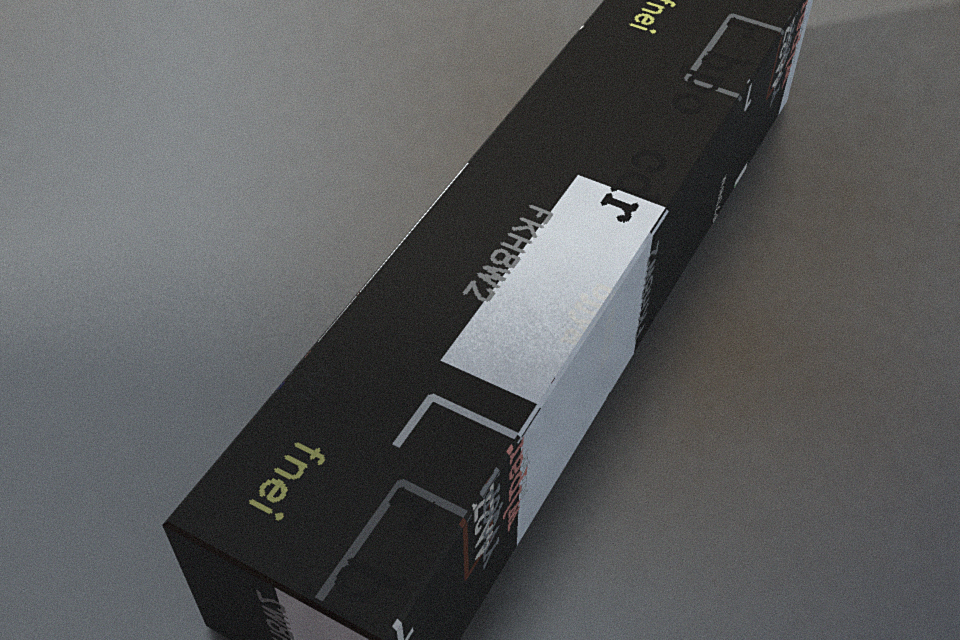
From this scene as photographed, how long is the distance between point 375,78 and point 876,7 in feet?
0.518

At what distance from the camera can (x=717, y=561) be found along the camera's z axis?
0.759 feet

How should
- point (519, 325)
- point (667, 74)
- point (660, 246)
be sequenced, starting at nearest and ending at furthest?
point (519, 325), point (660, 246), point (667, 74)

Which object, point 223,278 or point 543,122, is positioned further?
point 223,278

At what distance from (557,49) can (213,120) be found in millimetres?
104

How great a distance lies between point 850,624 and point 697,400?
59 millimetres

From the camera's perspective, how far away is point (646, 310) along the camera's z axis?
0.849ft

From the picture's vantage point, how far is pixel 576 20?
350 mm

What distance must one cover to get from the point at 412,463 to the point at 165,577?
0.217 ft

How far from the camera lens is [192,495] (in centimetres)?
19.5

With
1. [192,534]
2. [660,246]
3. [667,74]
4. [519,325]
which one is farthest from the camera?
[667,74]

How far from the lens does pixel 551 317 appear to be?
220mm

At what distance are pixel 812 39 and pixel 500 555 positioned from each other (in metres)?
0.202

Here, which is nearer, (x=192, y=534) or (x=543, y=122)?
(x=192, y=534)

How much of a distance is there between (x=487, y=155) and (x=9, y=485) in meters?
0.125

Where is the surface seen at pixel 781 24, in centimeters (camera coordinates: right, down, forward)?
(7.4, -7.3, 28.0)

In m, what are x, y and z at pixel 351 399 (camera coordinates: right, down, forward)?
(-0.023, 0.015, 0.207)

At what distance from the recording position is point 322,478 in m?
0.197

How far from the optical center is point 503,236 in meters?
0.234

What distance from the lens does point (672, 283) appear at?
0.901 ft

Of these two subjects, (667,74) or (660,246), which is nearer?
(660,246)

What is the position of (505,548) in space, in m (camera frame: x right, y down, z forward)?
(0.005, 0.045, 0.225)

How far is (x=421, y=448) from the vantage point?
20.0cm
